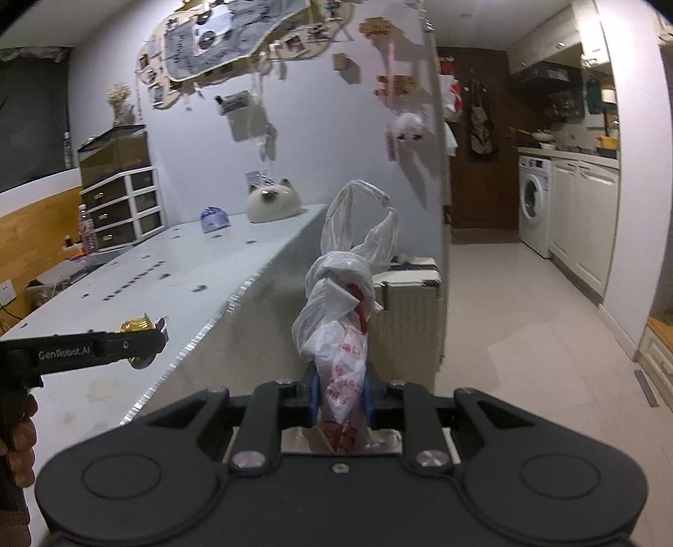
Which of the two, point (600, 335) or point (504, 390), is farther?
point (600, 335)

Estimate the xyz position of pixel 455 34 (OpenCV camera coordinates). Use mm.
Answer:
(1014, -2330, 1968)

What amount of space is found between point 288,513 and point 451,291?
6.798 ft

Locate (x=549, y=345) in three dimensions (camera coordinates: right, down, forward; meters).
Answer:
(1.040, 0.267, 1.318)

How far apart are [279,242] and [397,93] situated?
2.082 feet

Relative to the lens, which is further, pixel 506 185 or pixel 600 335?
pixel 506 185

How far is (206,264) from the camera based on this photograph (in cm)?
63.1

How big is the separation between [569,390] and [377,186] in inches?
45.21

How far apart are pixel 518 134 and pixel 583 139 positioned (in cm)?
73.9

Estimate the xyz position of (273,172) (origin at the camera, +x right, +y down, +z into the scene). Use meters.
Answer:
(-0.254, -0.436, 1.063)

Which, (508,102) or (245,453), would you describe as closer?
(245,453)

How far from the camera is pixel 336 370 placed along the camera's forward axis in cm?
12.1

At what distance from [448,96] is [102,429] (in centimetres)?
294.6

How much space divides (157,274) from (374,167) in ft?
2.470

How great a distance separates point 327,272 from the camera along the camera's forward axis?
0.155 m

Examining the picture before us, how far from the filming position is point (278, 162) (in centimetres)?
104.5

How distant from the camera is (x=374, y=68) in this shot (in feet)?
2.760

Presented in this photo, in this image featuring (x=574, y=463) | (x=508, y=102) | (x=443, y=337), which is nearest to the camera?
(x=574, y=463)

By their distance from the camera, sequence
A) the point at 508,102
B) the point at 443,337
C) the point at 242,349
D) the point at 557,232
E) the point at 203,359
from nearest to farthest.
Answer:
1. the point at 203,359
2. the point at 242,349
3. the point at 443,337
4. the point at 557,232
5. the point at 508,102

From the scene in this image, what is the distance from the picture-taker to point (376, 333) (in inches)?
39.90

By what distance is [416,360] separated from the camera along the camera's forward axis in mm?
1037

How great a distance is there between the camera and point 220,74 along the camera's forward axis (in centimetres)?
90.1

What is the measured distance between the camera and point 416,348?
101.5cm
